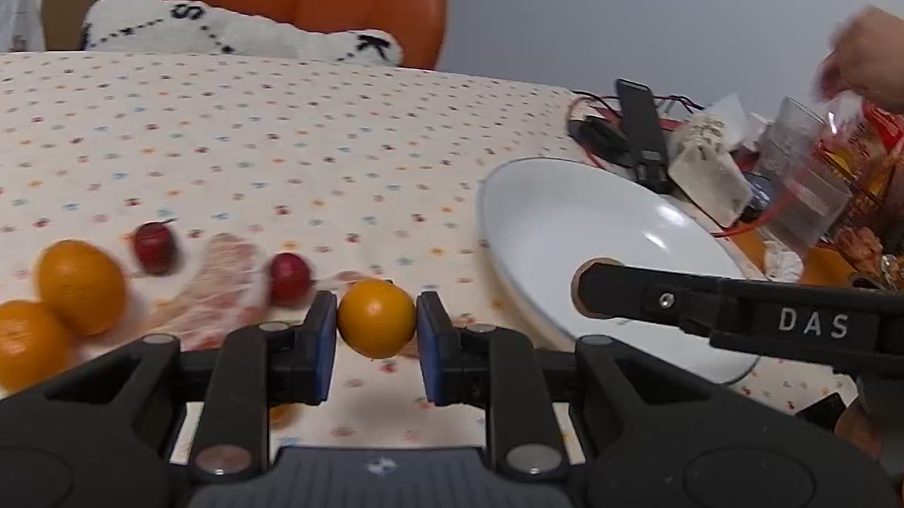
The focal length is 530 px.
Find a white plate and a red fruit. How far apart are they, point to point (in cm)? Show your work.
White plate: pixel (549, 215), depth ≈ 35.4 cm
Red fruit: pixel (292, 279), depth ≈ 24.3 cm
Difference in the image plane ≈ 15.9 cm
Depth difference = 35.4 - 24.3 = 11.1 cm
Straight-line distance = √(difference in the image plane² + depth difference²) = √(15.9² + 11.1²) = 19.4 cm
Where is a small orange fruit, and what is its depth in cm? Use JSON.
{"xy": [82, 286], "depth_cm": 18.6}
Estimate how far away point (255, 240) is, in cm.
28.4
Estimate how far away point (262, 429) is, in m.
0.068
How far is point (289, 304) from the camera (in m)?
0.246
